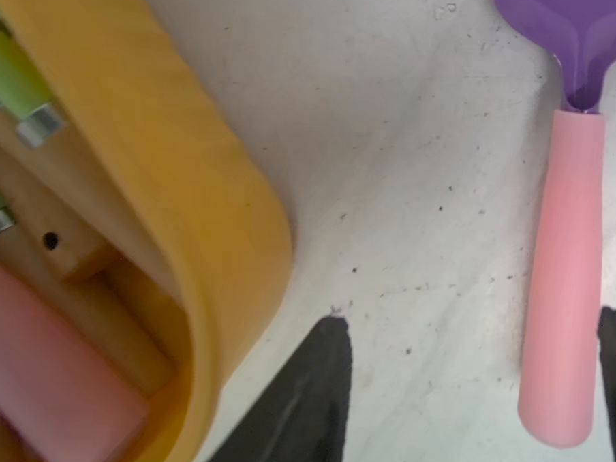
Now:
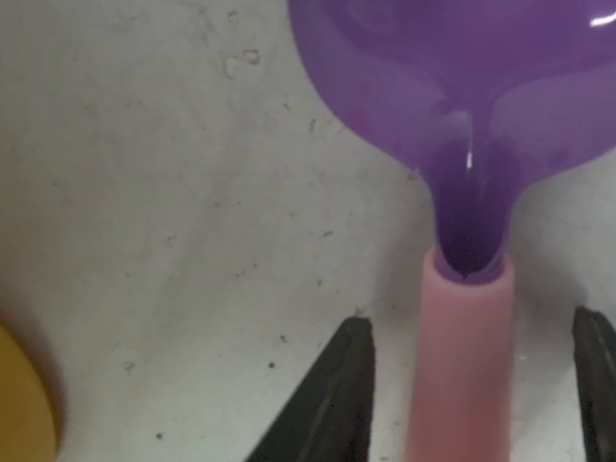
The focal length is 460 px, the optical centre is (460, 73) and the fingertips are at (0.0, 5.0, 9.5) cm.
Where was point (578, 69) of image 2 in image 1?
out of view
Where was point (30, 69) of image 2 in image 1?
[317, 17]
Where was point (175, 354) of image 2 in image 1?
[376, 205]
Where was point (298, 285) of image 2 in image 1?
[464, 150]
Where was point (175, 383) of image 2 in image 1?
[373, 227]
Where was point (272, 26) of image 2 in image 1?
out of view
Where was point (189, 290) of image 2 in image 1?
[393, 157]
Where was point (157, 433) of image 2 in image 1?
[354, 268]
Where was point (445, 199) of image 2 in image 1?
[567, 72]
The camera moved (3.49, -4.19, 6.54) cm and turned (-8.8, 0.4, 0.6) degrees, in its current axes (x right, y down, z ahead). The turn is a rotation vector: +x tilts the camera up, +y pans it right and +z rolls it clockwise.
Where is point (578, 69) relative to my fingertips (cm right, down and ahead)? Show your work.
Same point in image 1: out of view, so can't triangulate
Depth by eye ≈ 7.6 cm
Right of the camera = (x − centre x) × depth ÷ focal length = (578 − 460) × 7.6 ÷ 460 = 1.9 cm
Down from the camera = (y − centre y) × depth ÷ focal length = (69 − 73) × 7.6 ÷ 460 = -0.1 cm
Offset = (right, down, depth) − fingertips = (1.9, -0.1, 7.6) − (0.0, 5.0, 9.5) = (1.9, -5.1, -1.9) cm
If I closed now, would that point be between the fingertips? no
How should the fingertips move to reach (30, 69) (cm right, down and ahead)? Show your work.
Same point in image 1: (317, 17)
Lens distortion: small
Without the rotation = (317, 17) rotated by (8.8, -0.4, -0.6) degrees = (308, -55)
Shift in x = 308 − 30 = 278 px
Pixels from centre = 308 − 460 = -152 px
Depth = (focal length × move right − pixels from centre × move ahead) ÷ shift = (460 × 3.49 − (-152) × 6.54) ÷ 278 = (1605.4 − (-994.08)) ÷ 278 = 2599.48 ÷ 278 = 9.4 cm
Right of the camera = (x − centre x) × depth ÷ focal length = (30 − 460) × 9.4 ÷ 460 = -8.8 cm
Down from the camera = (y − centre y) × depth ÷ focal length = (69 − 73) × 9.4 ÷ 460 = -0.1 cm
Offset = (right, down, depth) − fingertips = (-8.8, -0.1, 9.4) − (0.0, 5.0, 9.5) = (-8.8, -5.1, -0.1) cm
If I closed now, would that point be between the fingertips? no
